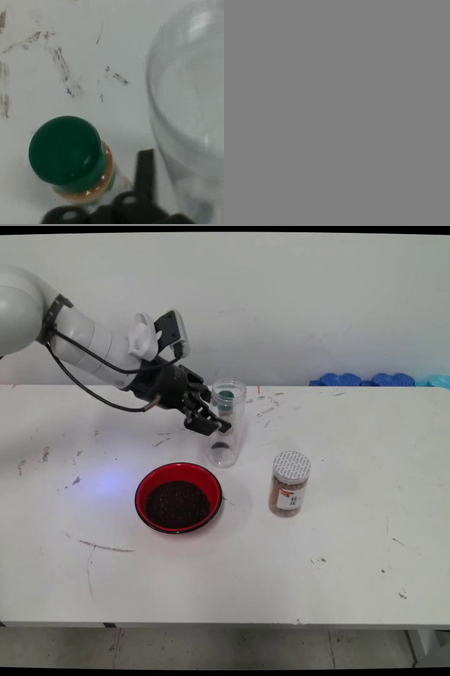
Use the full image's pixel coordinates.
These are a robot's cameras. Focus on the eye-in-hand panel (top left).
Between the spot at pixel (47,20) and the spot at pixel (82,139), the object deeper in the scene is the spot at pixel (47,20).
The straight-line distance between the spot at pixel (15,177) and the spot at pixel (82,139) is 5.1 in.
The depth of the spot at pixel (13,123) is 14.9 in.
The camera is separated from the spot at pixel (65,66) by 15.4 in.
